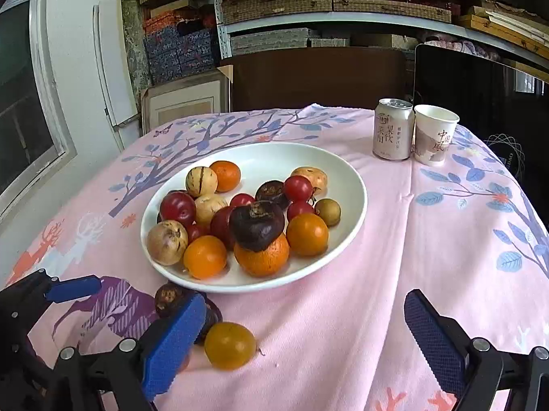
The 3D distance between the can at (x=393, y=114) and the red tomato at (x=298, y=189) comes to 0.194 m.
Straight-line distance, the paper cup at (x=436, y=123) to the white plate at (x=262, y=161): 0.259 m.
In reality, the red tomato at (x=298, y=189) is 0.032 m wide.
